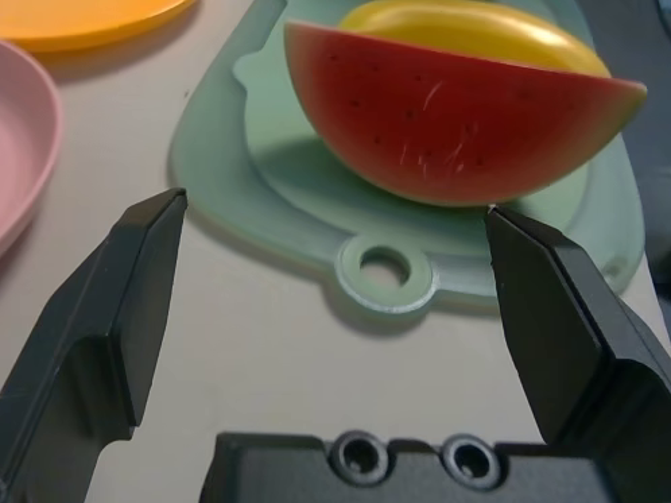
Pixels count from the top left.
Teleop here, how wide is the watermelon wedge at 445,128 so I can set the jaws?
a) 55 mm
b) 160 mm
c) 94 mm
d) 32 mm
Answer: a) 55 mm
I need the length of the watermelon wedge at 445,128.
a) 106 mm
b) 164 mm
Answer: a) 106 mm
